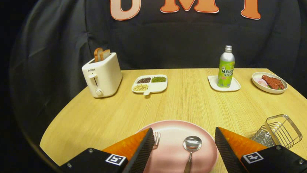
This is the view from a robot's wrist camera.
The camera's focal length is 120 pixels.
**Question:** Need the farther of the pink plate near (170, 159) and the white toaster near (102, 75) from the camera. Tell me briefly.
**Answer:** The white toaster, I'd say.

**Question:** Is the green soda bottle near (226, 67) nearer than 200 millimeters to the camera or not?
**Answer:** no

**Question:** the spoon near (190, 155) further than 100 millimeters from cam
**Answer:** yes

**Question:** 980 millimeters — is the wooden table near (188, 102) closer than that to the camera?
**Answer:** yes

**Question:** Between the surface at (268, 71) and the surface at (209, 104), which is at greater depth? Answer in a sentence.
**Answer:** The surface at (268, 71) is the more distant one.

